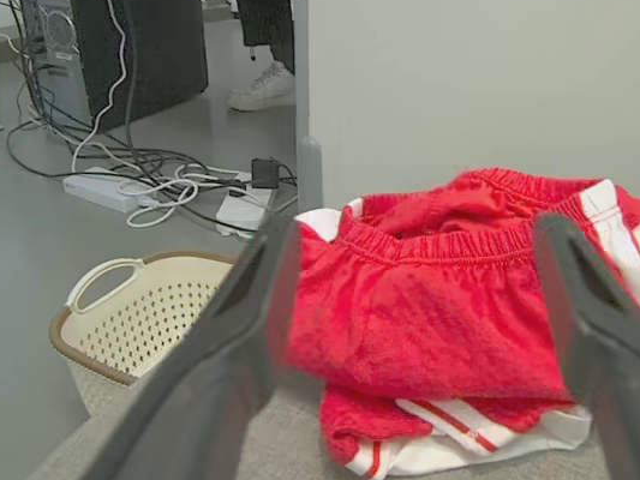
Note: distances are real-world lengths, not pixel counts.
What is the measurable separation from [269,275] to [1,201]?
1.498 metres

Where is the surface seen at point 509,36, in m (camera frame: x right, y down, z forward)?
(0.246, -0.265, 0.726)

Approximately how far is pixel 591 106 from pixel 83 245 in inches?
38.51

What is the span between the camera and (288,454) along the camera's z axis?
0.922 ft

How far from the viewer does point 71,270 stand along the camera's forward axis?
1.173 meters

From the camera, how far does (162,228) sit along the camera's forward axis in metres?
1.290

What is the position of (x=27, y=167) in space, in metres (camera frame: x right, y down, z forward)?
(-0.703, -0.182, 1.562)

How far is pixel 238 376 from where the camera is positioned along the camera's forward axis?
3.21 inches

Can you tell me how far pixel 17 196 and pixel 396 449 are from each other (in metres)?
1.378

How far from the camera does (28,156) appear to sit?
161.8cm

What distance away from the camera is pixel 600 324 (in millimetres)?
73

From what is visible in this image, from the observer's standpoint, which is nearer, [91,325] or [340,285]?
[340,285]

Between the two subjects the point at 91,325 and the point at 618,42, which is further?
the point at 91,325

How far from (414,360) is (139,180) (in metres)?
1.307

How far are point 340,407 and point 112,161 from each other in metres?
1.445

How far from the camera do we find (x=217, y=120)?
1.889 m

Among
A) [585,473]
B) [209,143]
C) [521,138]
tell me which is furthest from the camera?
[209,143]

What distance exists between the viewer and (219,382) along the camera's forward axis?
0.257ft

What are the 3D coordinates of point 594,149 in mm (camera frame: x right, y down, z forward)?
(360, -114, 728)

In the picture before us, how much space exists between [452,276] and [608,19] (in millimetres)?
547

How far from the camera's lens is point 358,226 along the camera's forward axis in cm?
33.4

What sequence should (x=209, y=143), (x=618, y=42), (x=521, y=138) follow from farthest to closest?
(x=209, y=143)
(x=521, y=138)
(x=618, y=42)
